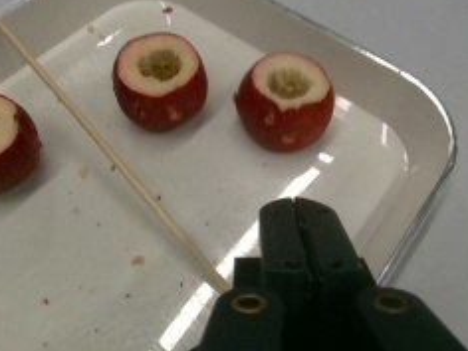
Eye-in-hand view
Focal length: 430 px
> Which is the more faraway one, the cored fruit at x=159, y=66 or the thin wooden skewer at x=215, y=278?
cored fruit
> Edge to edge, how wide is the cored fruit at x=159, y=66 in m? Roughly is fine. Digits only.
0.03
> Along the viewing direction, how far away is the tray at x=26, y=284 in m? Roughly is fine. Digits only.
0.12
